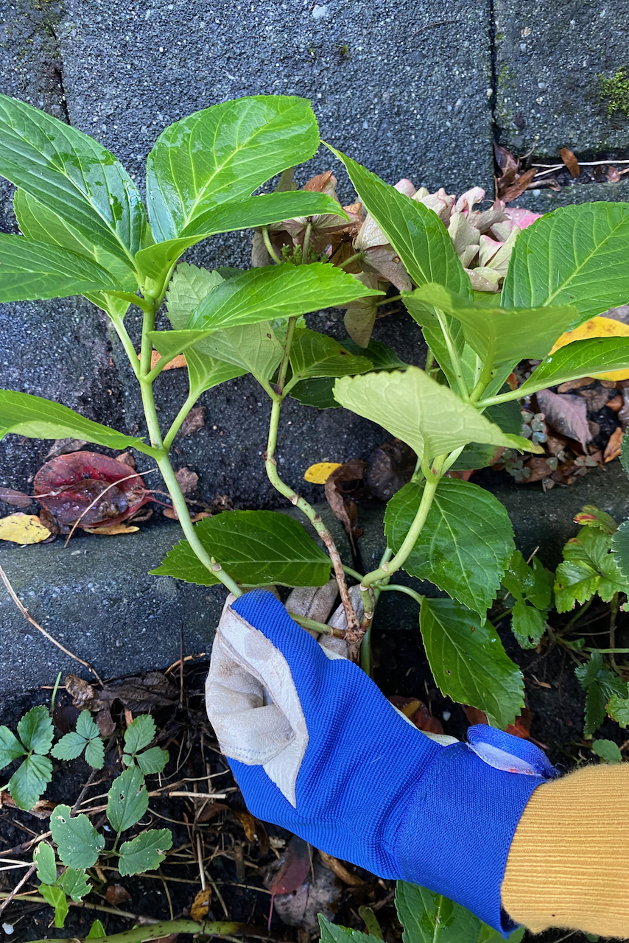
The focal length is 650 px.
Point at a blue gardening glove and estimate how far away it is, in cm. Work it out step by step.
Position in the image: (364, 762)
Opposite edges: (214, 657), (505, 861)
Span in pixels = sqrt((505 - 214)^2 + (861 - 657)^2) = 355 px
True span: about 17.9 cm
Distance from the camera = focal length * true span / span in pixels = 650 * 17.9 / 355 = 32.8 cm
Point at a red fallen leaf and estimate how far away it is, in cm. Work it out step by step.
Position in the image: (88, 488)
Opposite edges: (34, 483), (152, 497)
Span in pixels = sqrt((152 - 34)^2 + (497 - 483)^2) = 119 px
True span: about 7.8 cm
Distance from the camera = focal length * true span / span in pixels = 650 * 7.8 / 119 = 42.6 cm
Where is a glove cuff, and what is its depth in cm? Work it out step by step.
Position in the image: (471, 818)
Opposite edges: (446, 896), (499, 731)
Span in pixels = sqrt((499 - 446)^2 + (896 - 731)^2) = 173 px
True span: about 8.6 cm
Distance from the camera = focal length * true span / span in pixels = 650 * 8.6 / 173 = 32.3 cm
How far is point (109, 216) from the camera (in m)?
0.249
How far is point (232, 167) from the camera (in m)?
0.245
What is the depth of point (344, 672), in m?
0.330
